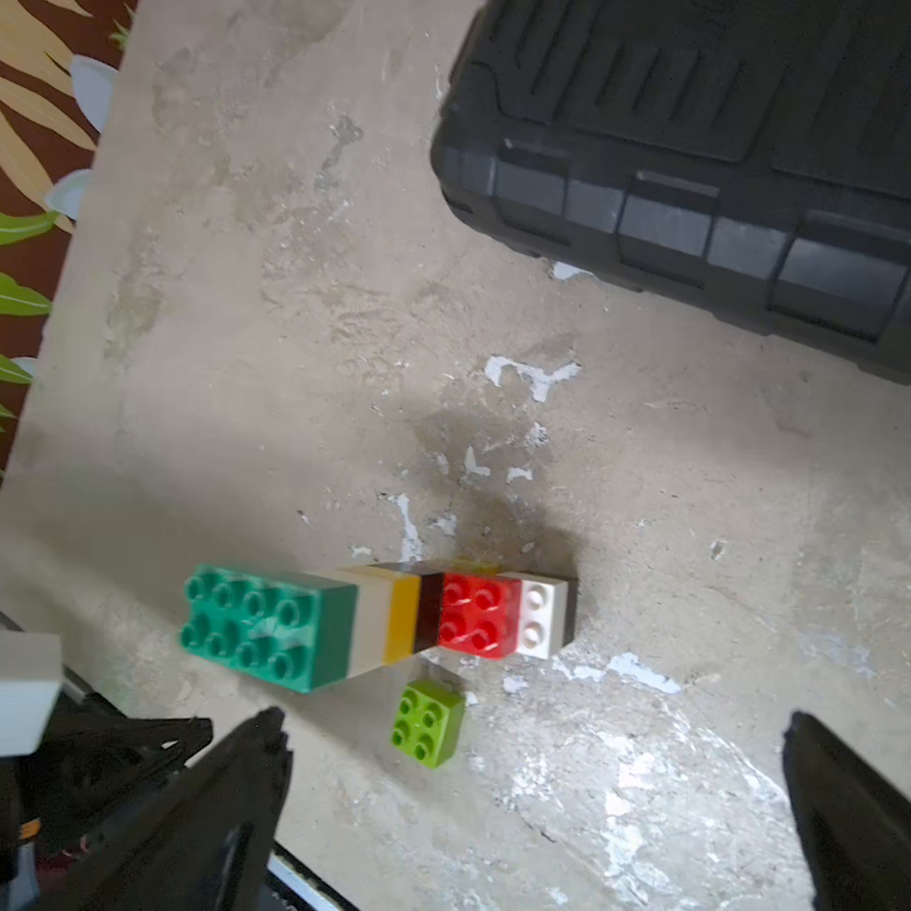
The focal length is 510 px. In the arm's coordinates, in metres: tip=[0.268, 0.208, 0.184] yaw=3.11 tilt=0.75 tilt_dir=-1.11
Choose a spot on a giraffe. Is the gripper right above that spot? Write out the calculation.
Giraffe: pixel (382, 623)
Where the gripper would land: (669, 626)
Offset right in the picture ≈ -0.095 m
Offset up in the picture ≈ 0.007 m
Picture right, in the arm's axes = (cos(yaw), sin(yaw)) = (cos(3.11), sin(3.11)) = (-1.000, 0.032)
Picture up, in the arm's axes = (-sin(yaw), cos(yaw)) = (-0.032, -1.000)
Move = offset right × picture right + offset up × picture up = -0.095 × (-1.000, 0.032) + 0.007 × (-0.032, -1.000) = (0.095, -0.010) m
Goal = tip + move = (0.268, 0.208) + (0.095, -0.010) = (0.363, 0.198) m
Length of the move = √(0.095² + (-0.010)²) = 0.096 m
Lined up (within 0.02 m)? 0.096 ≥ 0.02, so no
